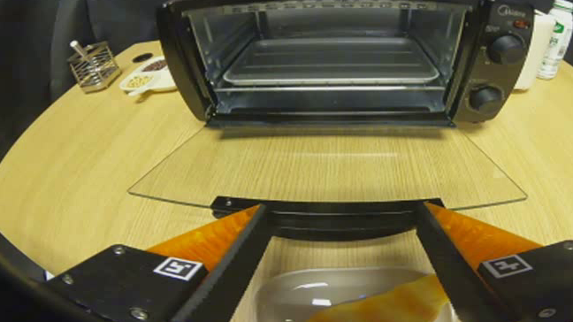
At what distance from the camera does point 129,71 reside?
0.63 m

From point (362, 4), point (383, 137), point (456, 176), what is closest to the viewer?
point (362, 4)

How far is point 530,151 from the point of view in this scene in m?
0.26

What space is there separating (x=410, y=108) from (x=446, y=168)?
92 millimetres

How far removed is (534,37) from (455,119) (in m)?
0.22

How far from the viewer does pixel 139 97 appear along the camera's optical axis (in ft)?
1.62

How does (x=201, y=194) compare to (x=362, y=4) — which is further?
(x=201, y=194)

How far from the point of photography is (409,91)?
0.29 m

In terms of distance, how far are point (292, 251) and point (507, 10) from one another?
31.1 cm

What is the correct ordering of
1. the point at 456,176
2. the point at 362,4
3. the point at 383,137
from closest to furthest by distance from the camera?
the point at 362,4
the point at 456,176
the point at 383,137

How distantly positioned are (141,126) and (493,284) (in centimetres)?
46.7

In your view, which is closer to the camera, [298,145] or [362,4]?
[362,4]

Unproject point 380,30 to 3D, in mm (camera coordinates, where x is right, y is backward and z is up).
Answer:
(148, -405, 241)

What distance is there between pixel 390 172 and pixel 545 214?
17.4cm

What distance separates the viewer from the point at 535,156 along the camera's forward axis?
24.7cm

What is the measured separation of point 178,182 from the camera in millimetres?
315

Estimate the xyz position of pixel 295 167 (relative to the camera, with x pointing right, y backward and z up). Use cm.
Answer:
(0.9, -30.8, -0.8)

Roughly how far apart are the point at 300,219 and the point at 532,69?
0.43m

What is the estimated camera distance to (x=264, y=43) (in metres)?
0.42

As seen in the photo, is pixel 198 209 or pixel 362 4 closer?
pixel 362 4

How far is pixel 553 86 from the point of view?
0.35 meters

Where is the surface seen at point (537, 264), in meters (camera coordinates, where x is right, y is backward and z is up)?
(0.078, -0.063, -0.046)

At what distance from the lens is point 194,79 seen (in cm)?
31.0
